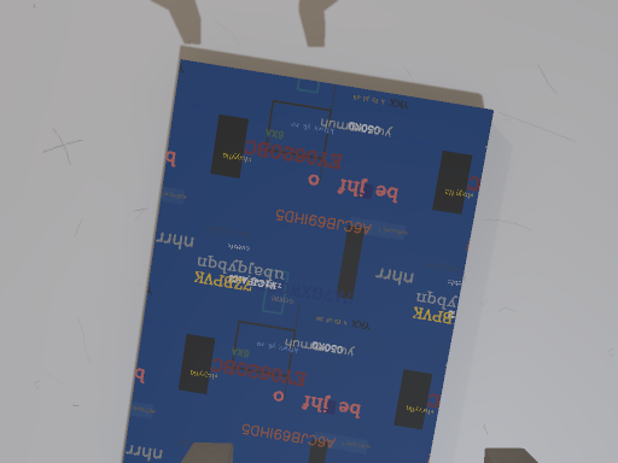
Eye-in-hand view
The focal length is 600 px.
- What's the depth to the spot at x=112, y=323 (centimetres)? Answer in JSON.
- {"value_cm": 32.2}
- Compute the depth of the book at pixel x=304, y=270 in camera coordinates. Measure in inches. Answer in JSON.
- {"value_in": 11.9}
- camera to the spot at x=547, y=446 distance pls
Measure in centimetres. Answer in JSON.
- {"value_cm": 32.3}
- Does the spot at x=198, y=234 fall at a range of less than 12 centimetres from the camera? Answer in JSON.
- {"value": false}
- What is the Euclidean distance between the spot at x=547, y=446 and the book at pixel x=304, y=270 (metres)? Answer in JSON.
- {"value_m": 0.163}
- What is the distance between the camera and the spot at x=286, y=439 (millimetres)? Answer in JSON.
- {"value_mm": 309}
